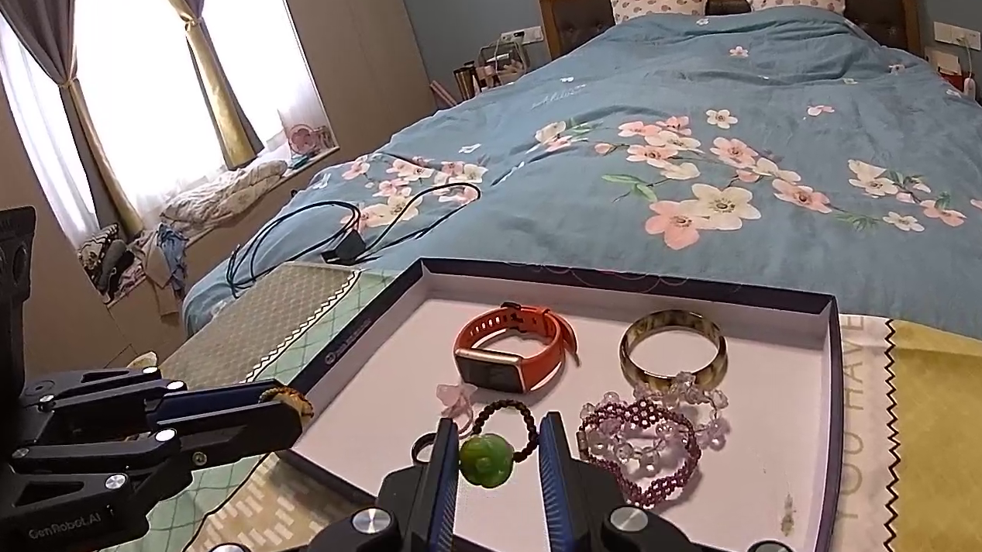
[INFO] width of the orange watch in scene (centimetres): 7.1
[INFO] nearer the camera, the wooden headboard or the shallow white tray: shallow white tray
